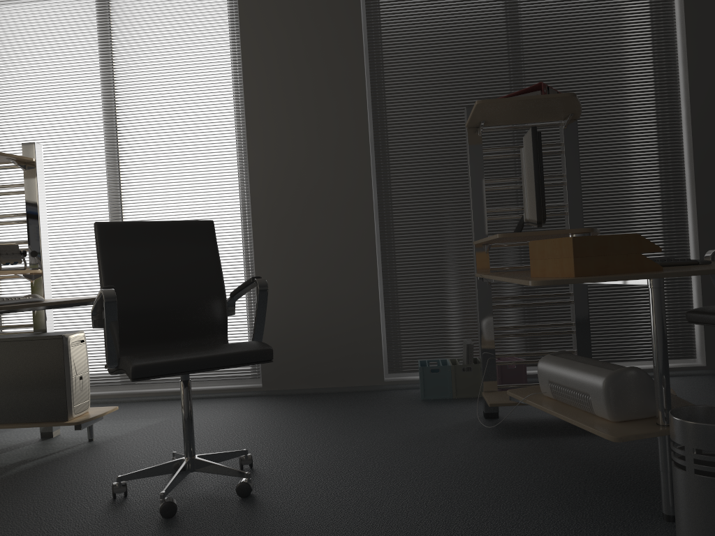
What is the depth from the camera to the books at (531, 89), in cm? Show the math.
Opposite edges: (501, 97), (558, 92)
True span across the view ~ 26.5 cm
Span in pixels = sqrt((558 - 501)**2 + (97 - 92)**2) = 57 px
Focal length ~ 620 px
Depth = focal length * true span / span in pixels = 620 * 26.5 / 57 = 288.2 cm
